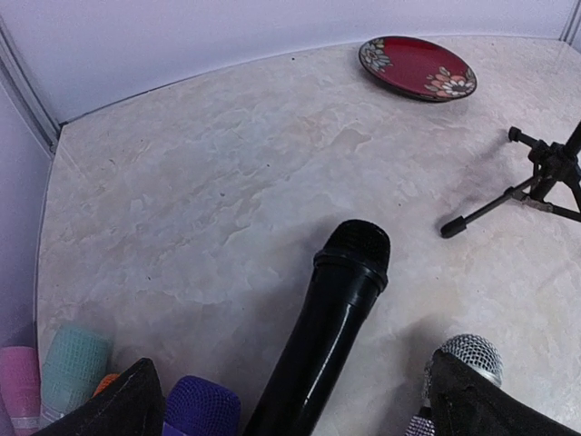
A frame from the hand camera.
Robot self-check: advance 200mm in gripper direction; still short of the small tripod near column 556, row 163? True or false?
false
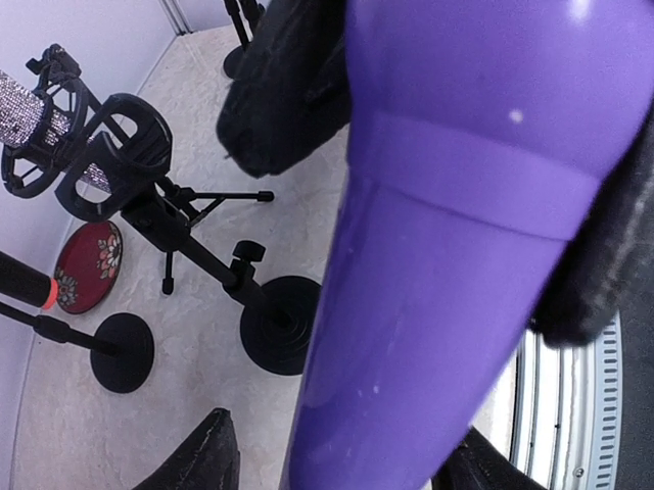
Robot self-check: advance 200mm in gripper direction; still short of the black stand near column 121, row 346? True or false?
true
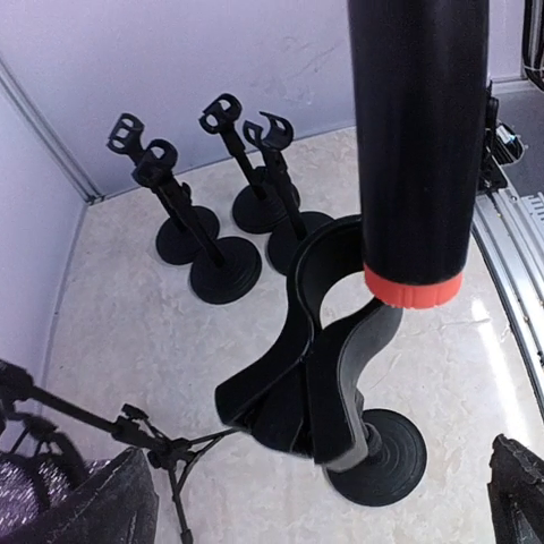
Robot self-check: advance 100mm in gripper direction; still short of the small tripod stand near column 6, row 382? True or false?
false
